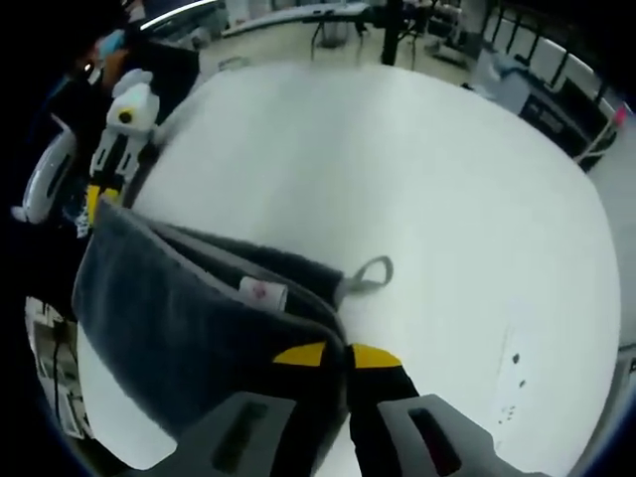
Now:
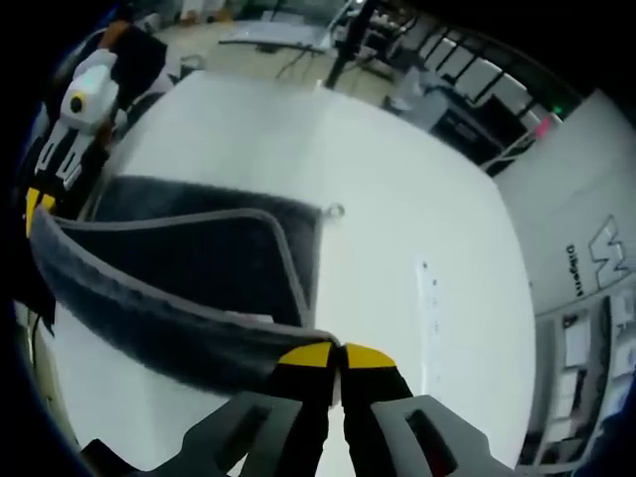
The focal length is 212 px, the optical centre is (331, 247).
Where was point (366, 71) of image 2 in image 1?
[436, 58]
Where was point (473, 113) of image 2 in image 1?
[555, 99]
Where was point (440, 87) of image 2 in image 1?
[516, 69]
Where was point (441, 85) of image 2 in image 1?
[516, 67]
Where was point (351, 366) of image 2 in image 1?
on the gripper
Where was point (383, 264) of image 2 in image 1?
[448, 373]
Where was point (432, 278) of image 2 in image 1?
[522, 378]
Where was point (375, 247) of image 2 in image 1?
[442, 342]
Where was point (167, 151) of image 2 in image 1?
[160, 176]
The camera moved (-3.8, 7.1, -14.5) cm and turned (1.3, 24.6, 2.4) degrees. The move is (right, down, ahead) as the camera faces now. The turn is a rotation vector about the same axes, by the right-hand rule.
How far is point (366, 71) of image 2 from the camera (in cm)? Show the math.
Match in image 1: (436, 58)
Lens distortion: too large to triangulate
Depth by eye ≈ 277.3 cm
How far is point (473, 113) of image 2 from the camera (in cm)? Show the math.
Match in image 1: (555, 99)
Lens distortion: too large to triangulate
Depth by eye ≈ 150.4 cm
